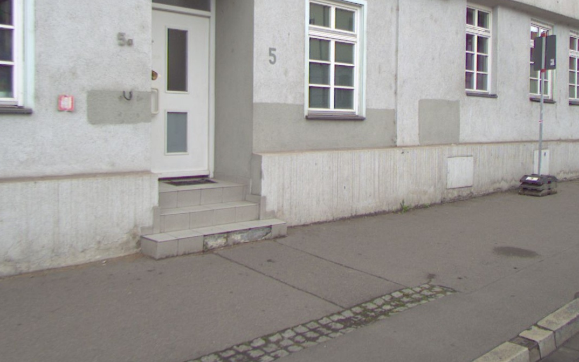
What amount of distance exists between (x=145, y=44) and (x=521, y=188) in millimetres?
8009

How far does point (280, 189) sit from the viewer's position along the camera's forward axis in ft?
22.0

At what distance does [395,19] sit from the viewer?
8118 millimetres

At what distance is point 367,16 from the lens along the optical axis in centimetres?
771

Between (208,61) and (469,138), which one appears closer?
(208,61)

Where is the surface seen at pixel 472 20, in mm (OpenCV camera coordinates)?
(3397, -2857, 9742)

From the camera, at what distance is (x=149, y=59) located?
5.63m

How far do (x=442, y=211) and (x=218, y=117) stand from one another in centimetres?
363

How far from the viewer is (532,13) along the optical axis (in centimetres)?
1097

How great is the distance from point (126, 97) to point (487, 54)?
24.7 feet

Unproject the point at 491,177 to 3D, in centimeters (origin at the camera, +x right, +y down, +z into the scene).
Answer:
(377, -8, 1006)

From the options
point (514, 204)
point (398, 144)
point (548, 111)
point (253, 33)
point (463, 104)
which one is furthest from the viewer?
point (548, 111)

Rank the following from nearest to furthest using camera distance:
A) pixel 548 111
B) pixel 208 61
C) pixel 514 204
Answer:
pixel 208 61 < pixel 514 204 < pixel 548 111

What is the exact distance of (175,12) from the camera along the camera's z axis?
22.2 ft

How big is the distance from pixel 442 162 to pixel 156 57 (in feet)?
16.2

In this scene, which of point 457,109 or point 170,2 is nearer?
point 170,2

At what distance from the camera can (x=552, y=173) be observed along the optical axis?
10.3 meters

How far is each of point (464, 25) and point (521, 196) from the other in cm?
310

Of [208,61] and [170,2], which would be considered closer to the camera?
[170,2]

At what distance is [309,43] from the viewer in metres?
7.14

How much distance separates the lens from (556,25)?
38.9 feet

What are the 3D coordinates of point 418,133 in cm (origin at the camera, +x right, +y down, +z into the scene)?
(208, -74, 864)

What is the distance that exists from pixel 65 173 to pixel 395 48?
5.25 meters
